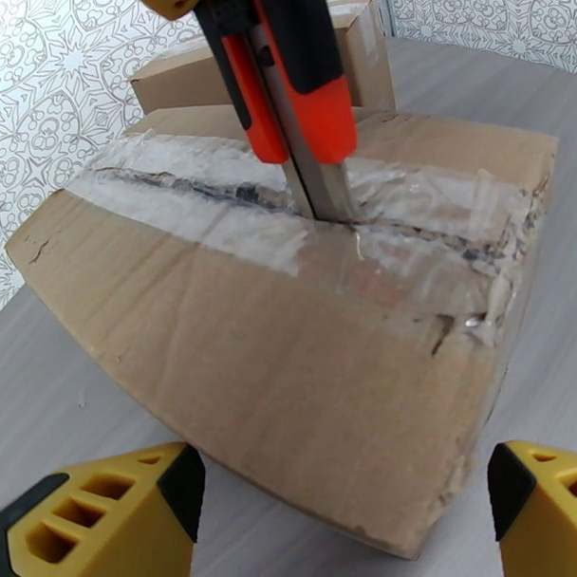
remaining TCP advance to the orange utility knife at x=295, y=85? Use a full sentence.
Along the tool axis, the orange utility knife at x=295, y=85 sits beyond the tool tip by 30 mm.
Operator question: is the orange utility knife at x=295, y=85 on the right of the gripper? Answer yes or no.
no
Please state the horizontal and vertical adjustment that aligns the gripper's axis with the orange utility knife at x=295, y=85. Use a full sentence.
Aligning the claw with the orange utility knife at x=295, y=85 in gripper coordinates takes 12 mm to the left and 84 mm up.
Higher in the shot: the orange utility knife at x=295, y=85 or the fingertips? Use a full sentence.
The orange utility knife at x=295, y=85 is higher in the shot.
